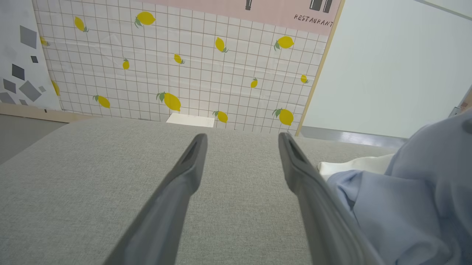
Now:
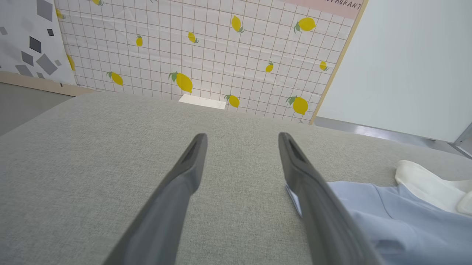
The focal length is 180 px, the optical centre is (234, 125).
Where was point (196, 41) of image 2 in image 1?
[182, 62]
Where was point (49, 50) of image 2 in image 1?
[33, 77]
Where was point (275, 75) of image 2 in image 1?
[260, 90]
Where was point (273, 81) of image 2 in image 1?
[258, 96]
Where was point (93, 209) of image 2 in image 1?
[95, 235]
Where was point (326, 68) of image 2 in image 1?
[306, 81]
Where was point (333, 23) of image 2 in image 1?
[308, 40]
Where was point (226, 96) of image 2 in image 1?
[214, 112]
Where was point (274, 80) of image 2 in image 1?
[260, 95]
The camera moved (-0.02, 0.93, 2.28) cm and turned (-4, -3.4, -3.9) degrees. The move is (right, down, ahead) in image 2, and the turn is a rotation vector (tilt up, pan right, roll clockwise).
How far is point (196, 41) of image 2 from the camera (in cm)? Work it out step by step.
Same point in image 1: (182, 62)
Lens distortion: small
With the camera's turn undone = (182, 62) rotated by (4, 3.4, 3.9) degrees = (197, 45)
Disparity in y = 45 − 41 = 4 px, too small to triangulate
Estimated depth ≈ 78.2 cm
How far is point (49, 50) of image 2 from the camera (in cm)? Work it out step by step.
Same point in image 1: (33, 77)
Lens distortion: too large to triangulate
Estimated depth ≈ 83.1 cm
